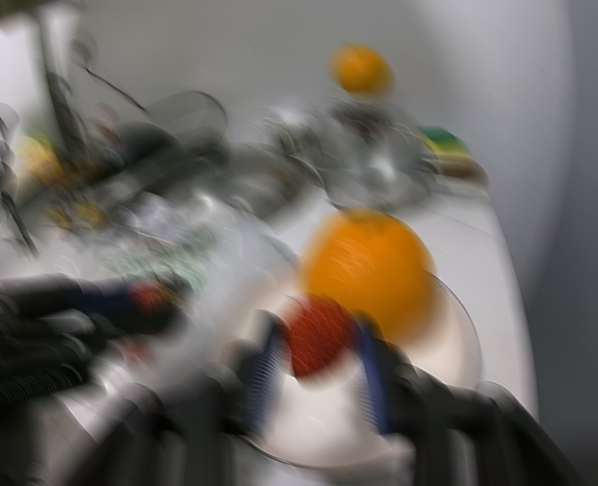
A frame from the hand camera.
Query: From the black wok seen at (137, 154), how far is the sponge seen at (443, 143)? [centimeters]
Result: About 68.9 cm apart.
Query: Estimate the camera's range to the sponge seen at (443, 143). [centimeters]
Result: The depth is 47.5 cm.
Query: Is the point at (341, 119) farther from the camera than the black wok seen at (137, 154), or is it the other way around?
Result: Probably the black wok seen at (137, 154).
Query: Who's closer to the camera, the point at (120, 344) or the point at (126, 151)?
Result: Pretty sure it's the point at (120, 344).
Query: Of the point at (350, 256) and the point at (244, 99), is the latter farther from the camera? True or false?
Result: true
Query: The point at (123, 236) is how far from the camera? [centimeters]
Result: Depth: 36.9 cm.
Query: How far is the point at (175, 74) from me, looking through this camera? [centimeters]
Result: Maybe 66.7 cm.
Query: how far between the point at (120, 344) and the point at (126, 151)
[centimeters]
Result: 64.6 cm
